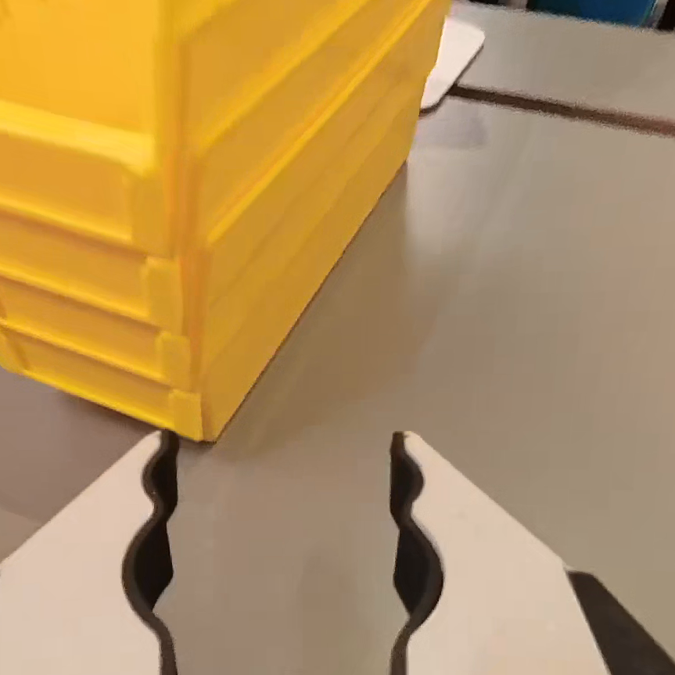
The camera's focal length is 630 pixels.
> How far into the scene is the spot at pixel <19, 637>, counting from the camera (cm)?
The camera is 7.1 centimetres from the spot at pixel <19, 637>.
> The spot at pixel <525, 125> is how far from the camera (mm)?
Looks like 499 millimetres.
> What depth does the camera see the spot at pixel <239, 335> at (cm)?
The depth is 24.9 centimetres.
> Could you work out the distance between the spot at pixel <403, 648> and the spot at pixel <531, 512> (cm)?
approx 19.4 centimetres
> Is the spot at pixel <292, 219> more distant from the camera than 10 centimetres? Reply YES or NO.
YES
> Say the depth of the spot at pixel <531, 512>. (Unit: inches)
Somewhere near 9.9 inches.
